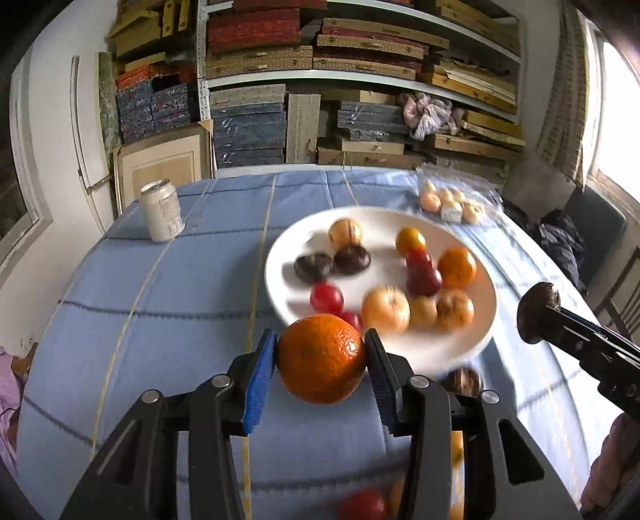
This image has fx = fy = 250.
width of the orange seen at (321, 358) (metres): 0.042
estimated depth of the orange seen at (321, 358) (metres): 0.102
